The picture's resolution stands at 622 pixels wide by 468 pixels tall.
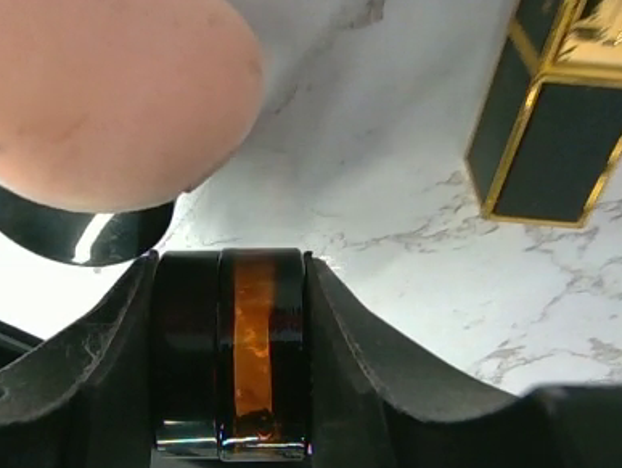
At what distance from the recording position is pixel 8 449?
4.7 cm

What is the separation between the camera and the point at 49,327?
209 millimetres

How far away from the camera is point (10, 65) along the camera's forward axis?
10.6 cm

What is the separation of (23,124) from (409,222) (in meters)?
0.106

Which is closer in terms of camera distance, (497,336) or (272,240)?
(272,240)

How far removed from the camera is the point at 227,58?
11.7cm

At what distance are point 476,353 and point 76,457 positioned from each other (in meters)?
0.166

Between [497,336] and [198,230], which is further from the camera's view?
[497,336]

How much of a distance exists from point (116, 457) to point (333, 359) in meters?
0.034

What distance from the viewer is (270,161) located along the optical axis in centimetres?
16.2

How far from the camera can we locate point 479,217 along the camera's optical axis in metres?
0.174

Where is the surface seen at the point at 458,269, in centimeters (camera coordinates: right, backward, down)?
(4.2, -18.8, 1.0)

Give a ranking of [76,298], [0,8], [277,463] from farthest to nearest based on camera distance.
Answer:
1. [277,463]
2. [76,298]
3. [0,8]

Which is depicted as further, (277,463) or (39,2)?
(277,463)

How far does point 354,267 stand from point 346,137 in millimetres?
46

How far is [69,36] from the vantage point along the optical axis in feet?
0.359

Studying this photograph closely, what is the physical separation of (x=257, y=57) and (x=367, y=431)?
7.7 centimetres

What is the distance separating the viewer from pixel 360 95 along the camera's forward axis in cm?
14.9

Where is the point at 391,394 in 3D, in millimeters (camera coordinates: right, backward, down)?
(9, -76, 19)

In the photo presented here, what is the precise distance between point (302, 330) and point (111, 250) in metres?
0.050

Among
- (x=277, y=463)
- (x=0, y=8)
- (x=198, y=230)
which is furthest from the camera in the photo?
(x=277, y=463)

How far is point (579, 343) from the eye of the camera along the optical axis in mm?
209

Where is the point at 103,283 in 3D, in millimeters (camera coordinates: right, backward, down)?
(-65, -193, 16)
